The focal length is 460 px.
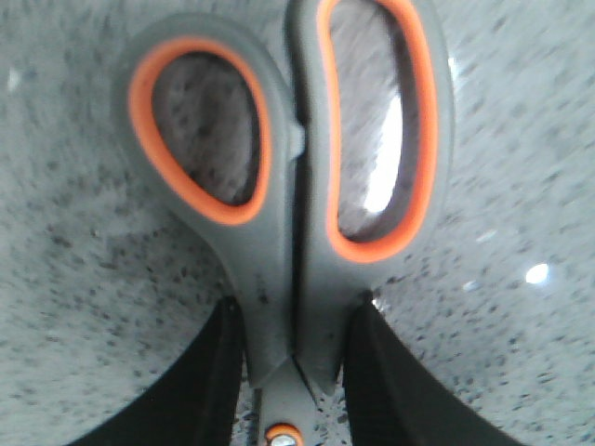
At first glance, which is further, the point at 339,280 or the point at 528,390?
the point at 528,390

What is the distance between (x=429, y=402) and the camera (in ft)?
0.239

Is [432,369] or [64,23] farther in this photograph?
[432,369]

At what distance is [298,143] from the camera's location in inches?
4.27

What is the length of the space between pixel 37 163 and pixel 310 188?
71 mm

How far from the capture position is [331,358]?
4.62 inches

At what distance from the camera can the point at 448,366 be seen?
0.134 m

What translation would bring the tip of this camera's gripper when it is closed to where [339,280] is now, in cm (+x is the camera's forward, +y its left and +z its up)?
(-0.3, -1.1, 1.4)

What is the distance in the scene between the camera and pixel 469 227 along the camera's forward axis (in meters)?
0.125

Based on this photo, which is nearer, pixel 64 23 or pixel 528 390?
pixel 64 23

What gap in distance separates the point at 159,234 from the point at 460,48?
91 millimetres

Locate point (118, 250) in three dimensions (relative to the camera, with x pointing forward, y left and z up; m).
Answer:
(0.125, 0.049, -0.012)

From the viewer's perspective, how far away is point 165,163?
11.2cm

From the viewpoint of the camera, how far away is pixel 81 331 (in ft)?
0.426

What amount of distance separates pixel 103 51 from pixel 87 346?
0.264 feet

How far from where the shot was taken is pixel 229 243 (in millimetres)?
112

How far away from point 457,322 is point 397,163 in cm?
5.0

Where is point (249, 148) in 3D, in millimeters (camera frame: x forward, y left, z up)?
(119, 13, 15)

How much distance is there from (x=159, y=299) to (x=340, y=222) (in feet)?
0.180

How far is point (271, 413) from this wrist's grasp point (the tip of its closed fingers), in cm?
2.8

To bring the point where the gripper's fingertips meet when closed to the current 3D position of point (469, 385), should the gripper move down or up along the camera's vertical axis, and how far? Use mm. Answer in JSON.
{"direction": "down", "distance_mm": 20}

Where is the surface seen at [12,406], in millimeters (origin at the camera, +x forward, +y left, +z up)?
(135, 84, -59)

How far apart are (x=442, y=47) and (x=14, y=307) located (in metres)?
0.132

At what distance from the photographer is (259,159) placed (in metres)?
0.120

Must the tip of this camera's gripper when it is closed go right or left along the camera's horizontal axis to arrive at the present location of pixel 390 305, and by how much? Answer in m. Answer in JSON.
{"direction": "right", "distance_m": 0.026}
